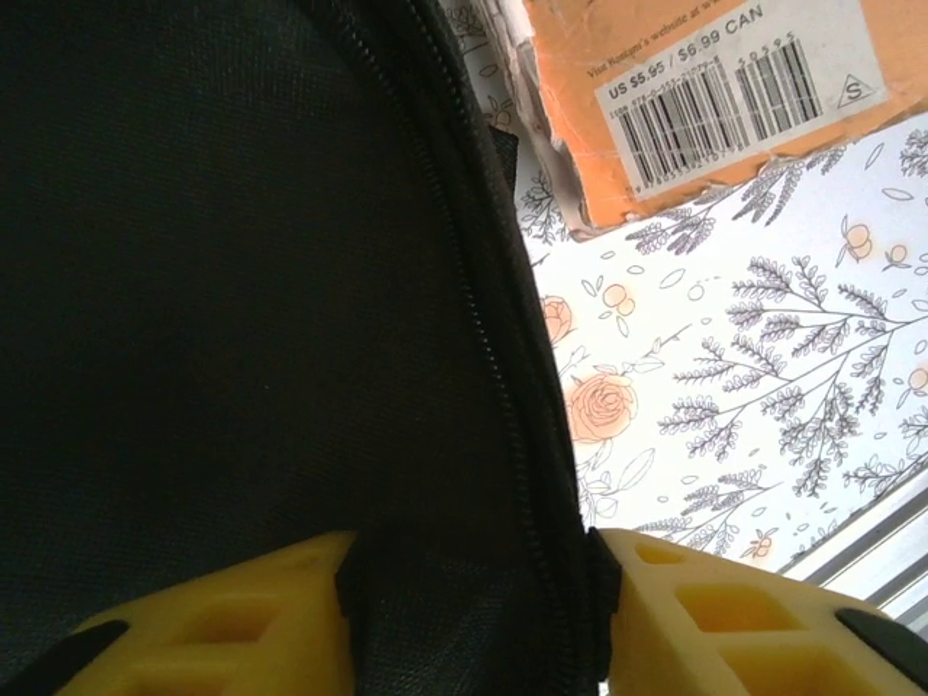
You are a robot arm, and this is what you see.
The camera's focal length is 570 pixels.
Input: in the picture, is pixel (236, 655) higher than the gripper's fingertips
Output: no
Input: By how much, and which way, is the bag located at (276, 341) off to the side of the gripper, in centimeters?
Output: 3.9 left
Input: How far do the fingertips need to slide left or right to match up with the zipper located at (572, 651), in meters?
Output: 0.013 right
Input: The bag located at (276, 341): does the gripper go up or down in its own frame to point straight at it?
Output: up
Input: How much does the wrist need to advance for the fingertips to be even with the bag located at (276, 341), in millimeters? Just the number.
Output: 29
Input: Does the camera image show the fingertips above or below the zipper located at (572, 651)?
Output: above
